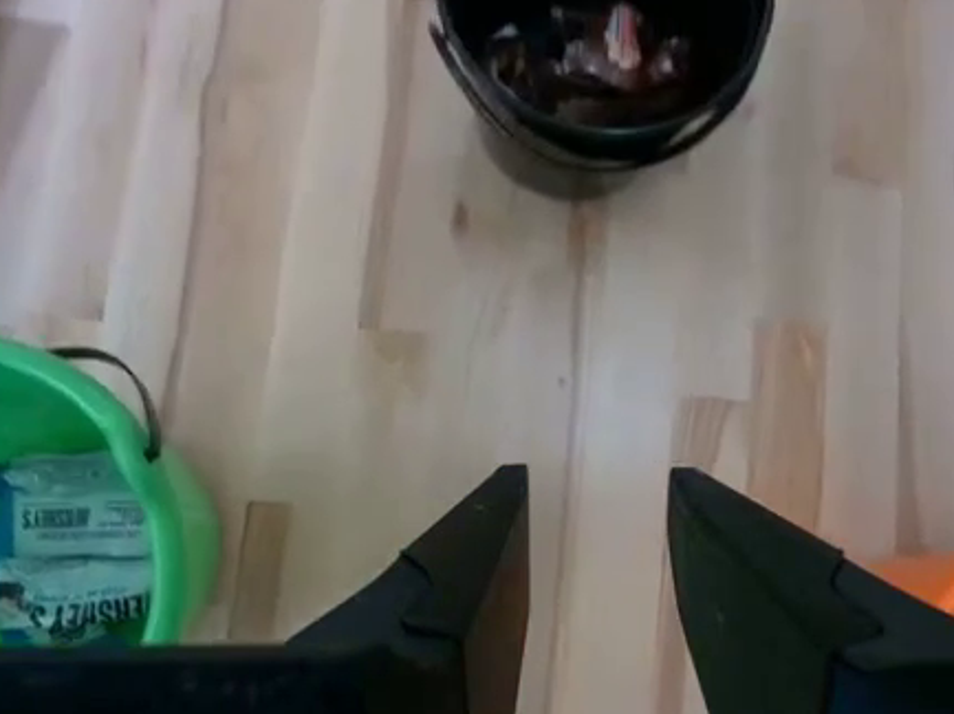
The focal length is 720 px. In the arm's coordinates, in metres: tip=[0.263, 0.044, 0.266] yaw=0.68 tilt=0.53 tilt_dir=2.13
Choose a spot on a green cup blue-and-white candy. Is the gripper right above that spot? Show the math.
Green cup blue-and-white candy: at (69, 554)
Going straight down, the gripper lands at: (520, 501)
Offset right in the image ≈ -0.203 m
Offset up in the image ≈ -0.024 m
Image right, in the arm's axes = (cos(yaw), sin(yaw)) = (cos(0.68), sin(0.68)) = (0.778, 0.629)
Image up, in the arm's axes = (-sin(yaw), cos(yaw)) = (-0.629, 0.778)
Move = offset right × image right + offset up × image up = -0.203 × (0.778, 0.629) + (-0.024) × (-0.629, 0.778) = (-0.143, -0.146) m
New position = tip + move = (0.263, 0.044) + (-0.143, -0.146) = (0.120, -0.102) m
Length of the move = √((-0.143)² + (-0.146)²) = 0.204 m
Lined up (within 0.02 m)? 0.204 ≥ 0.02, so no
